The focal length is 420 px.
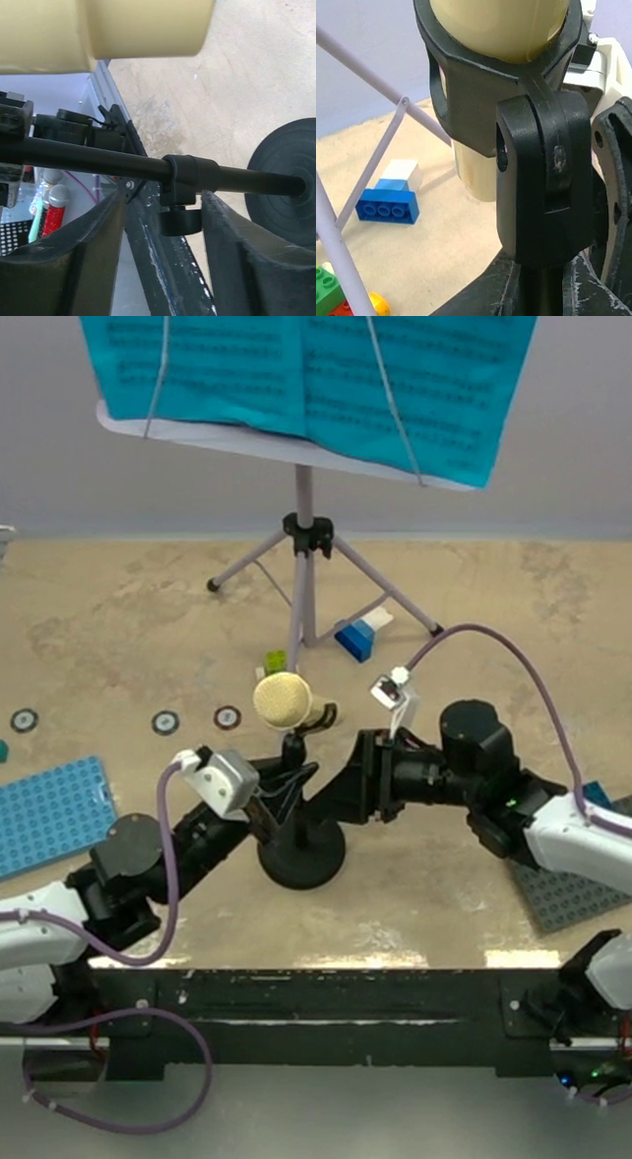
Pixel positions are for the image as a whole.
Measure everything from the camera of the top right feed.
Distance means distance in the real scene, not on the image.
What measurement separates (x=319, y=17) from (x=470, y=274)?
0.420 metres

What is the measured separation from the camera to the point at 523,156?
8.4 centimetres

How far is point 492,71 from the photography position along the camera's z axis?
99 mm

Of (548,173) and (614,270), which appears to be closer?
(548,173)

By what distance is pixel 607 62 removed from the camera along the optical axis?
0.200 m

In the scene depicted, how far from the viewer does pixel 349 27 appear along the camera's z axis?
0.663m

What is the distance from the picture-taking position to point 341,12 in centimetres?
64.9

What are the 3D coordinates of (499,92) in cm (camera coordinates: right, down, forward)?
(0.7, -1.6, 10.4)

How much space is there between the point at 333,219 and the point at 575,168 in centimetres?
25.5

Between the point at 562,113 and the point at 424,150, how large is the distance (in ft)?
1.779

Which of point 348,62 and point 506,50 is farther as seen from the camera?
point 348,62

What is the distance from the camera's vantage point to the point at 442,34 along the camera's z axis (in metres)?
0.104

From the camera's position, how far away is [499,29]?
94 millimetres

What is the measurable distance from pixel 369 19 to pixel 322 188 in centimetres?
42.5

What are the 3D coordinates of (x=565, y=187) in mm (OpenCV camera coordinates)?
(19, 6, 87)

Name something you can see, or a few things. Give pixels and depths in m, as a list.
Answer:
- clip (539, 166): 0.085 m

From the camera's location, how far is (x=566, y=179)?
8.7 centimetres

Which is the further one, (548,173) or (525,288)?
(525,288)
